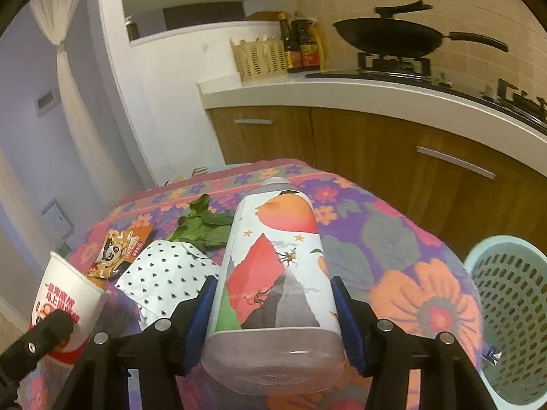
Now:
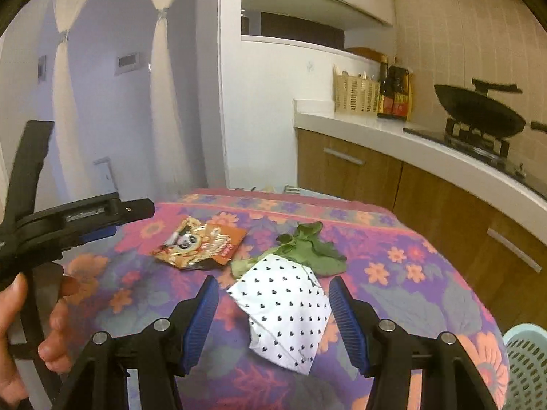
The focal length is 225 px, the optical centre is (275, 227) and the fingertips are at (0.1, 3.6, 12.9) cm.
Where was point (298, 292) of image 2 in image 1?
[177, 269]
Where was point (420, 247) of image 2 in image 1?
[332, 186]
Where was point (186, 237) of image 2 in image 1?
[110, 249]
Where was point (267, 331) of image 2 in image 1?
[152, 313]
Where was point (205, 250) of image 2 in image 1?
[124, 255]
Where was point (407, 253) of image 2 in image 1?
[315, 196]
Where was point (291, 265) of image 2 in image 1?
[171, 245]
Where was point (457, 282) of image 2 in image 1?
[382, 212]
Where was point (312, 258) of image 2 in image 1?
[204, 232]
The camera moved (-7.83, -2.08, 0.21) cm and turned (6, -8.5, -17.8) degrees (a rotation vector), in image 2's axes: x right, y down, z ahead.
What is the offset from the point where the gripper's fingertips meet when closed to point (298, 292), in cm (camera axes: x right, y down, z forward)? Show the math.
Same point in image 1: (177, 269)
Lens distortion: too large to triangulate
Depth by eye ≈ 16.4 cm
Right of the camera ≈ 1.7 cm
Down from the camera ≈ 4.9 cm
From the fingertips = (right, down, depth) − fingertips = (1.7, 4.9, 16.4) − (0.1, 3.6, 12.9) = (1.6, 1.3, 3.5) cm
Would closing now pinch that exact spot? no
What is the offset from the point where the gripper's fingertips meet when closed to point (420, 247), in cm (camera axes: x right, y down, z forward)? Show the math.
Same point in image 1: (332, 186)
Lens distortion: too large to triangulate
Depth by eye ≈ 25.4 cm
Right of the camera ≈ 19.4 cm
Down from the camera ≈ 2.7 cm
From the fingertips = (right, down, depth) − fingertips = (19.4, 2.7, 25.4) − (0.1, 3.6, 12.9) = (19.3, -0.9, 12.5) cm
Would closing now pinch that exact spot? no
